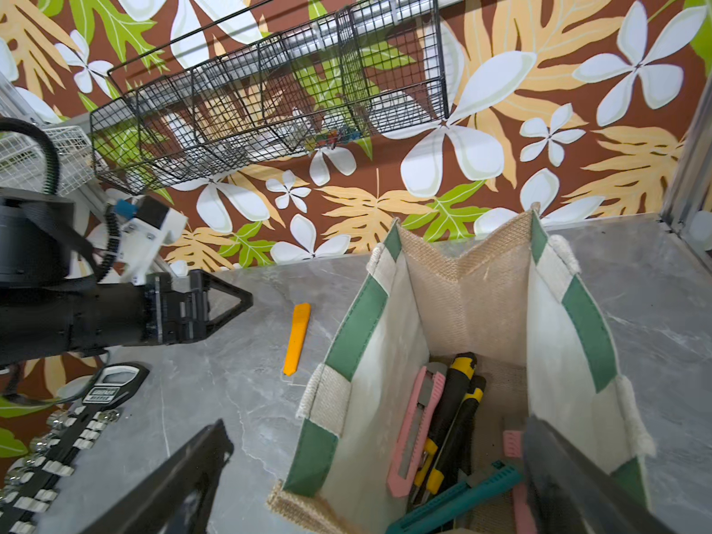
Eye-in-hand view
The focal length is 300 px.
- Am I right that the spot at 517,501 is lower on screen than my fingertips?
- yes
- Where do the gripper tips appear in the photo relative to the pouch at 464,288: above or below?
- below
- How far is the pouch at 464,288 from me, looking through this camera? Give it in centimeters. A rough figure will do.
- 29 centimeters
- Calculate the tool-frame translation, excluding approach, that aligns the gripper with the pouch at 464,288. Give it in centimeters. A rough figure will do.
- right 9 centimeters and down 6 centimeters
